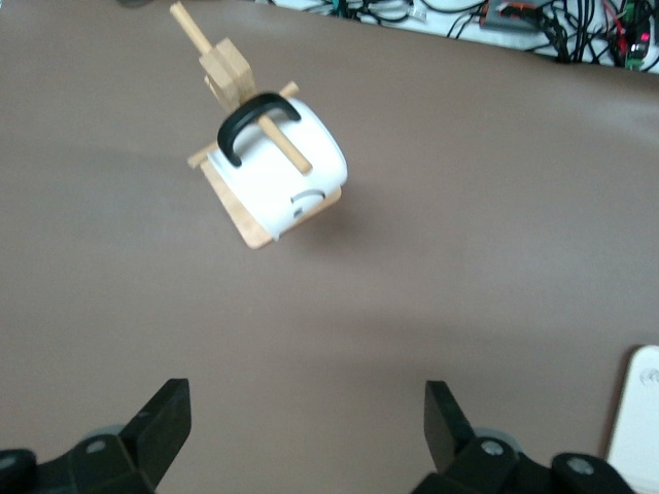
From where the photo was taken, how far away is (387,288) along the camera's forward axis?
60.2 cm

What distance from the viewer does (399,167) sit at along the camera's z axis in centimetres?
61.1

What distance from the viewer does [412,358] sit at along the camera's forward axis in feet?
1.97

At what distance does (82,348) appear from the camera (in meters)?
0.57

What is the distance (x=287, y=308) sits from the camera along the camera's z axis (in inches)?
23.31

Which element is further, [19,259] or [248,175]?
[19,259]

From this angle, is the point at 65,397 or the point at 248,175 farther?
the point at 65,397

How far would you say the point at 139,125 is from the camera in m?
0.59

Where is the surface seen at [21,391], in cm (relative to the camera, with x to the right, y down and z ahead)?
(-44.3, 20.0, 56.3)

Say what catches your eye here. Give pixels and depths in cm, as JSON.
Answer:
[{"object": "cup", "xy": [283, 170], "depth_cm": 30.6}]

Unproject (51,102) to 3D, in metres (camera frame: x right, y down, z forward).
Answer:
(-0.414, -0.220, 0.584)

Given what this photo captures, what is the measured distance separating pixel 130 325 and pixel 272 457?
28.3cm

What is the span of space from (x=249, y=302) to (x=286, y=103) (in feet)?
1.18

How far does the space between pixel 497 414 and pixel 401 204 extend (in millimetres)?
352

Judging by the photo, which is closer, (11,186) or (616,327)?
(11,186)

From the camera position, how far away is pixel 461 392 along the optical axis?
601mm

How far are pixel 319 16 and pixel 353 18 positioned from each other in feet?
0.18

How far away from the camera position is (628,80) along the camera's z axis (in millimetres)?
638
